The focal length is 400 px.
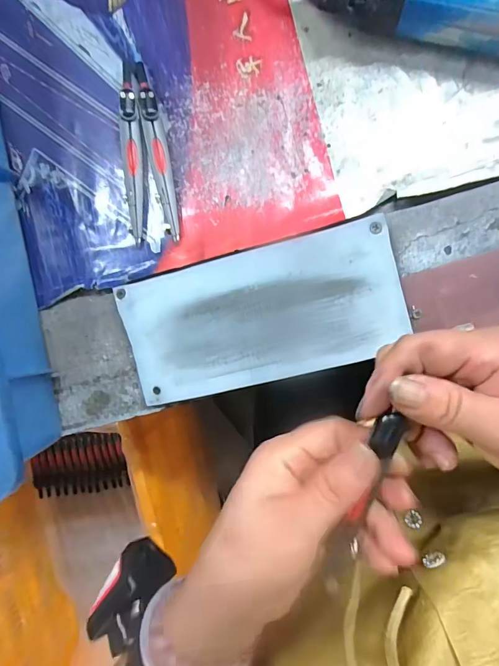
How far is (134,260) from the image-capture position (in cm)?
30.2

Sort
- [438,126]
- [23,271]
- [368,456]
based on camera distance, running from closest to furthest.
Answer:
[368,456], [438,126], [23,271]

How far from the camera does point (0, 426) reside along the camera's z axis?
0.236 meters

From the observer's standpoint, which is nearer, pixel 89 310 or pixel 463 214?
pixel 463 214

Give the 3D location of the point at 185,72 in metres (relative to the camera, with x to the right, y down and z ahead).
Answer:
(-0.047, -0.193, 0.297)

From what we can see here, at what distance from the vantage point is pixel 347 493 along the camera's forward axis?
0.191 metres

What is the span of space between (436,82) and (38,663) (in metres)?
0.906

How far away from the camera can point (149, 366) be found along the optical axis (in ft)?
0.969

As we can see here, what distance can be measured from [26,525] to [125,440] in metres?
0.377

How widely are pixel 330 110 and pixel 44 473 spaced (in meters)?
0.735

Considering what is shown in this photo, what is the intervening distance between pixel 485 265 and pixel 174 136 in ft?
0.783

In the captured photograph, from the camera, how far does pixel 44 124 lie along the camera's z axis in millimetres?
314

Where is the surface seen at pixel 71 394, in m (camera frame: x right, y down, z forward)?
(-0.141, 0.048, 0.316)

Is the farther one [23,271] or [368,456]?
[23,271]

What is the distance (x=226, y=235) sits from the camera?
0.291m

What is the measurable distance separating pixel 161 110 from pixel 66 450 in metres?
0.620

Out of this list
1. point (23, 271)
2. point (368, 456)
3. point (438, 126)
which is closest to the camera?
point (368, 456)

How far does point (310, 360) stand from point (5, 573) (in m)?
0.655

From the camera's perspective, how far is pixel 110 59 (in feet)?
1.000

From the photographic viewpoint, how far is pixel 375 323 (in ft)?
0.884

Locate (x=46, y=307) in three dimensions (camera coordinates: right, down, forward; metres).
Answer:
(-0.160, -0.020, 0.315)

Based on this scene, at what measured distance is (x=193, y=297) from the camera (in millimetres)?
290
